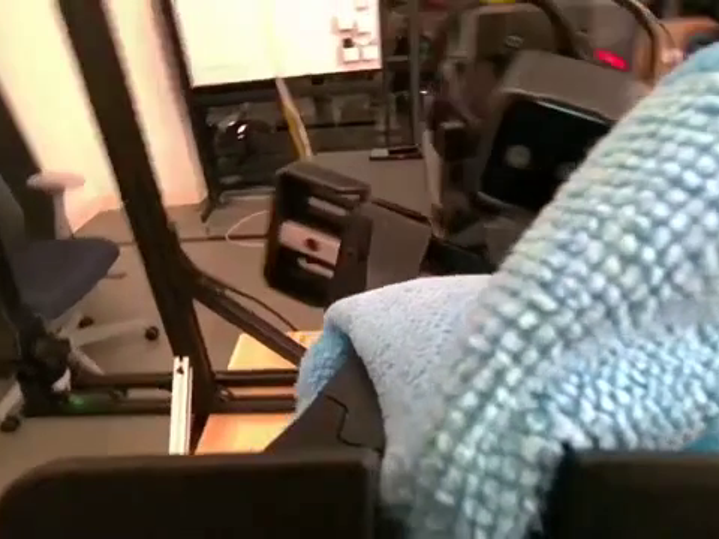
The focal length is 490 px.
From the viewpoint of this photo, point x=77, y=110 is 242 cm away.
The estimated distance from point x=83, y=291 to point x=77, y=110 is 103 cm.
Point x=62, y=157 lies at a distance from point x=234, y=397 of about 229 cm.
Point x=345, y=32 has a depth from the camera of 327 cm.
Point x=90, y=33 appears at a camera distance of 43 cm.
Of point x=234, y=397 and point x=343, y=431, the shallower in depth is point x=343, y=431.
